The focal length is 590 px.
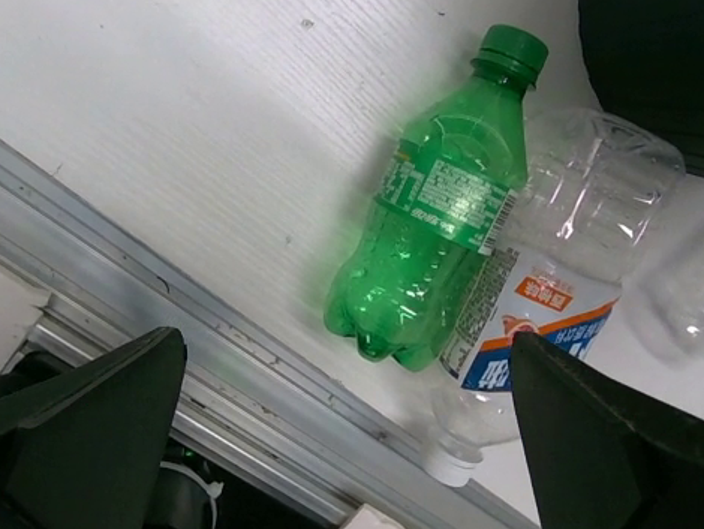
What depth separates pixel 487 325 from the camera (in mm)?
269

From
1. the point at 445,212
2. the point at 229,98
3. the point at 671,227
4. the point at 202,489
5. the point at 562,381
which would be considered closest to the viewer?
the point at 562,381

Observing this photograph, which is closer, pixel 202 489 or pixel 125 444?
pixel 125 444

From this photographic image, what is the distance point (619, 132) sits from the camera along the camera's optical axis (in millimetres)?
256

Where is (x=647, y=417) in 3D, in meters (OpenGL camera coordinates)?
(0.045, -0.023, -0.088)

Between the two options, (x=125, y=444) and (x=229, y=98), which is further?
(x=229, y=98)

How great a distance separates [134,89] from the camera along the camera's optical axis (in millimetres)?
278

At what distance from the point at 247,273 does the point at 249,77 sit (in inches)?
3.82

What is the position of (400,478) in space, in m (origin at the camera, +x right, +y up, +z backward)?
(0.029, -0.129, -0.351)

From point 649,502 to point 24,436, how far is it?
86mm

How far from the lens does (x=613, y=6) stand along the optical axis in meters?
0.265

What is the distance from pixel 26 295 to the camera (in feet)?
0.956

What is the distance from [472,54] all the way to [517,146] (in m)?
0.063

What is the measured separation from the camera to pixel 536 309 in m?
0.263

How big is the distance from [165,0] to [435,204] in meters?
0.155

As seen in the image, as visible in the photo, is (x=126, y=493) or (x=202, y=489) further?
(x=202, y=489)

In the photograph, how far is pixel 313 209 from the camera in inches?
11.90

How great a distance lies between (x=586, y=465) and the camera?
0.098 m

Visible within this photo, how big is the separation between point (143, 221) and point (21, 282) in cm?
6.6

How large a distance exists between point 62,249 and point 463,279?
19.8cm

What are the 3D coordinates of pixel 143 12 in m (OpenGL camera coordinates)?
(-0.095, 0.115, -0.271)

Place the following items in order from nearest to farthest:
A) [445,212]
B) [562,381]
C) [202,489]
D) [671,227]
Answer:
1. [562,381]
2. [445,212]
3. [202,489]
4. [671,227]

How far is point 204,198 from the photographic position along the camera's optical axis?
0.294 metres
